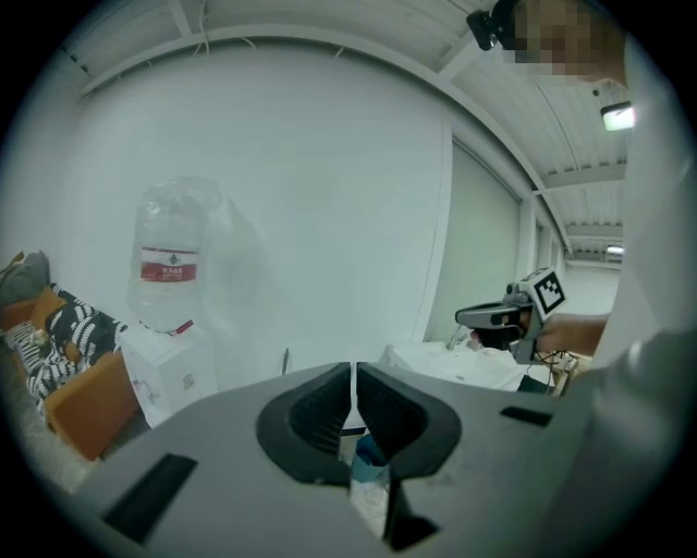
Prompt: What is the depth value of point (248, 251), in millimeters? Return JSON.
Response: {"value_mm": 672}

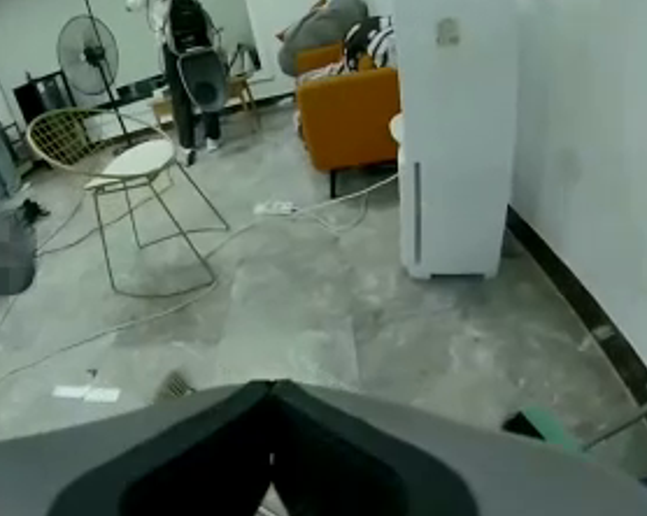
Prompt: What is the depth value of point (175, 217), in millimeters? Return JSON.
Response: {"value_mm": 1732}

